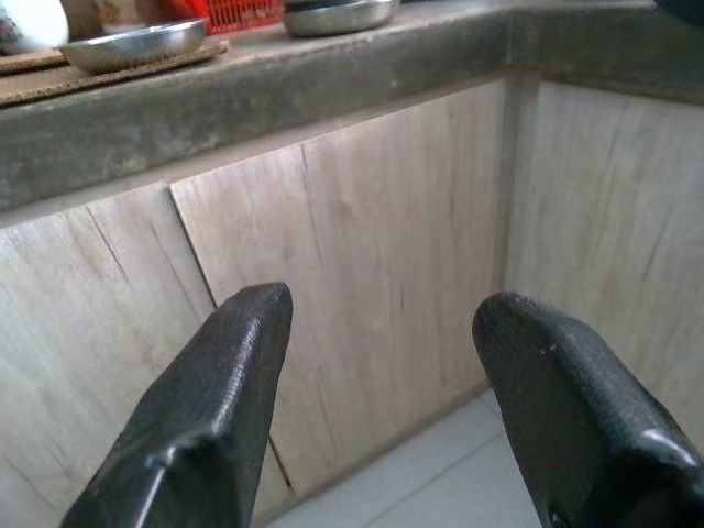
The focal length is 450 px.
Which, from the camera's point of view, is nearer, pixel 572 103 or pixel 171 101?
pixel 171 101

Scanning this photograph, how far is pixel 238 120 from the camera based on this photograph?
488 millimetres

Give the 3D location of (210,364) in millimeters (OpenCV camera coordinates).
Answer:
(-21, 14, 67)

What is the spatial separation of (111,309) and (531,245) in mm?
641

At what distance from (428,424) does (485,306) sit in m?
0.978

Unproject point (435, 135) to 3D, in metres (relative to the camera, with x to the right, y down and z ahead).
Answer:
(0.112, -0.185, 0.635)

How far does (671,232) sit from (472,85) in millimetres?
320

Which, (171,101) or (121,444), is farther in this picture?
(171,101)

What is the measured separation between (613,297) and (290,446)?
0.598 m

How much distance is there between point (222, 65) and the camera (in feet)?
1.526

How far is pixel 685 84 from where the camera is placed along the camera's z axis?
1.513 ft

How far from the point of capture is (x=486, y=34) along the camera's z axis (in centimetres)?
59.6

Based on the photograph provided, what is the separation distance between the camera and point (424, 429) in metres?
1.002

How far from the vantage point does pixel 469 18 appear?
22.34 inches

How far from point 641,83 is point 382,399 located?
2.205ft

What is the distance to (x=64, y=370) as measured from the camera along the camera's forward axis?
53.0cm

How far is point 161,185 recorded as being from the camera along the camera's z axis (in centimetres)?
48.1

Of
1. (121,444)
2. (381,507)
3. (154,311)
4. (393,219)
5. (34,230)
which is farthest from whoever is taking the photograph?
(381,507)

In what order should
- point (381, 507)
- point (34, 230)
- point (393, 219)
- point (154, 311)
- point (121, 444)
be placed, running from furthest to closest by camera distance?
1. point (381, 507)
2. point (393, 219)
3. point (154, 311)
4. point (34, 230)
5. point (121, 444)

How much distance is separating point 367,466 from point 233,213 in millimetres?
659

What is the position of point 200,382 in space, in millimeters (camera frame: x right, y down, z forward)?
(-22, 16, 64)

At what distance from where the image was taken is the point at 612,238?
634 mm

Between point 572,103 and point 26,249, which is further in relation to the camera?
point 572,103
